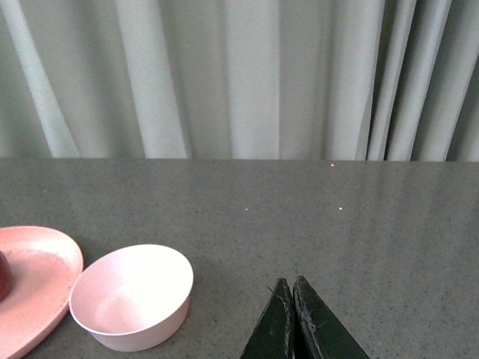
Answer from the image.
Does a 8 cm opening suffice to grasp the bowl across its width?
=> no
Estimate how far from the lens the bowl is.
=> Looks like 39.7 cm.
